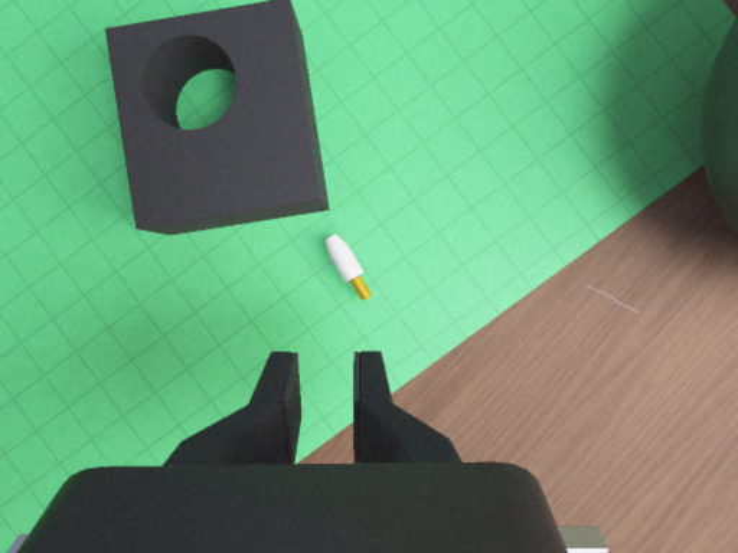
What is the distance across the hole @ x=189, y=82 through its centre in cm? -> 3.7
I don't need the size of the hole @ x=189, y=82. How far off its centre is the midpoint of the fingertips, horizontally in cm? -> 12.2
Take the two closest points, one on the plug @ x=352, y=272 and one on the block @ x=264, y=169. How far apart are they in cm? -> 1.2
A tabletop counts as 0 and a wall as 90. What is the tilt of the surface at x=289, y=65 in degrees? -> 0
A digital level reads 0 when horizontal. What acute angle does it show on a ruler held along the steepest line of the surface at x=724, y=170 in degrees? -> 80
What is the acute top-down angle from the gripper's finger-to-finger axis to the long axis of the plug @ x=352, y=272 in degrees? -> 59
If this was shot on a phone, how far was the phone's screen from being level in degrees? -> 1
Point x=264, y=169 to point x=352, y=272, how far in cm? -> 5.7
